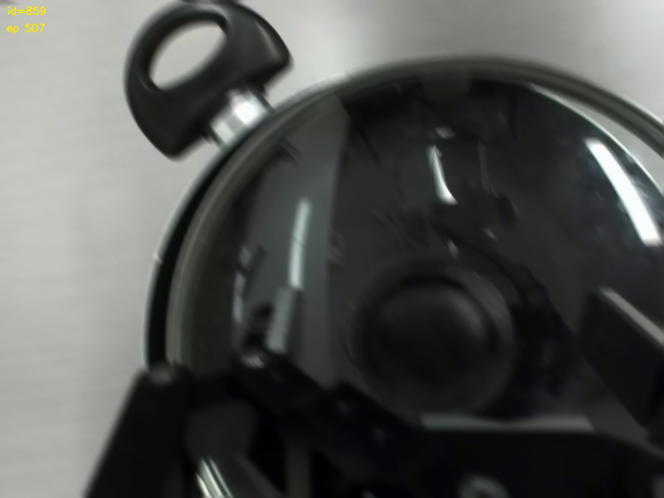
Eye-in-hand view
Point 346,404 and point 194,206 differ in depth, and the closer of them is point 346,404.
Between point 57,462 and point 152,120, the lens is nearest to point 152,120.
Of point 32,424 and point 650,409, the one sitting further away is point 32,424.
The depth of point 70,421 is 355 millimetres.
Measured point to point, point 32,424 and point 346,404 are 352 millimetres apart.
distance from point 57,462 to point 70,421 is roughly 29 millimetres
